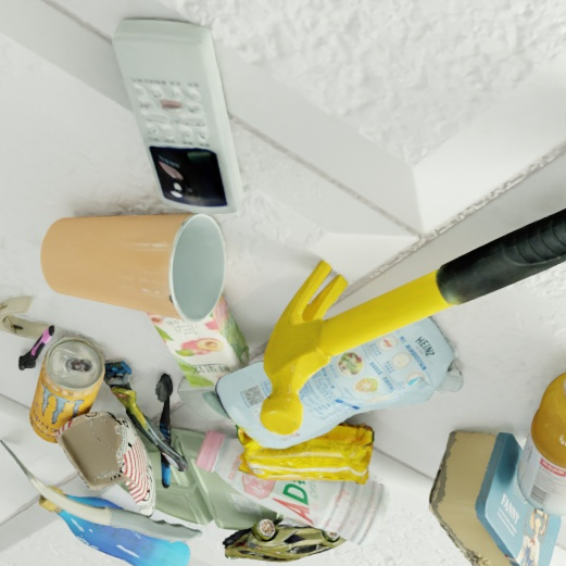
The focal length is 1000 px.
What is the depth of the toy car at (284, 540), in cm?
114.7
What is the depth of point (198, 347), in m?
0.788
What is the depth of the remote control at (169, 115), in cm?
62.6
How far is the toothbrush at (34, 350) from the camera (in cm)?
91.9
